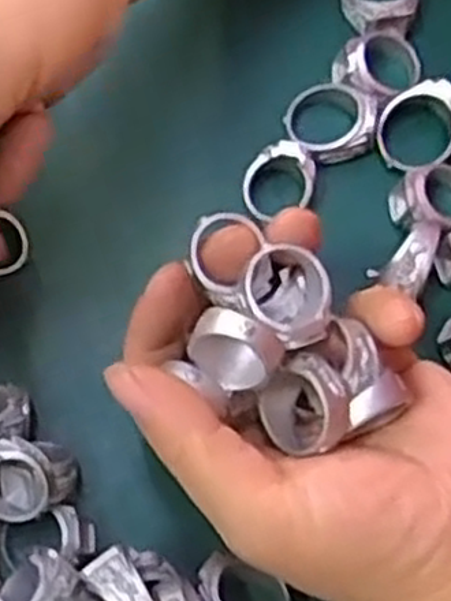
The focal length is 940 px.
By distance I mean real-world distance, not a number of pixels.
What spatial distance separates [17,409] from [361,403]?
10.5cm

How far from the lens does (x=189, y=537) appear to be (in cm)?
29.4

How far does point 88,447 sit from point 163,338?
6.8 cm

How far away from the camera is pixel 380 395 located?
24.8 centimetres

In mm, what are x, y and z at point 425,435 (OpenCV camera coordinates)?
(54, 37, 258)

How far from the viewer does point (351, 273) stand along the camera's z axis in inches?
12.46

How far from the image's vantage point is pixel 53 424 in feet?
0.994

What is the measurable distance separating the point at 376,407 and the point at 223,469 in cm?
4.5

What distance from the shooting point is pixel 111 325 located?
0.319 m

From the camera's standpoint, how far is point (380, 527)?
23.0 centimetres

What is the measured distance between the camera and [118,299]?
322mm

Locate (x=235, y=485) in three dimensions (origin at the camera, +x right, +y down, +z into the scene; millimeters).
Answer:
(3, 45, 227)

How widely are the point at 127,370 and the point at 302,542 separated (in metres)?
0.060

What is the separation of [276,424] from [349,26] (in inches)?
6.33

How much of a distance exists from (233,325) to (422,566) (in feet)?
0.250

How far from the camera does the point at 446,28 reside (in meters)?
0.351

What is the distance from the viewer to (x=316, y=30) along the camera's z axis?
34.9 centimetres

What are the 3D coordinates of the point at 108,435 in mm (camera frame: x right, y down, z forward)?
(-39, 45, 307)

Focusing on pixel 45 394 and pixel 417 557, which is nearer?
pixel 417 557

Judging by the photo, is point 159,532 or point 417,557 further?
point 159,532
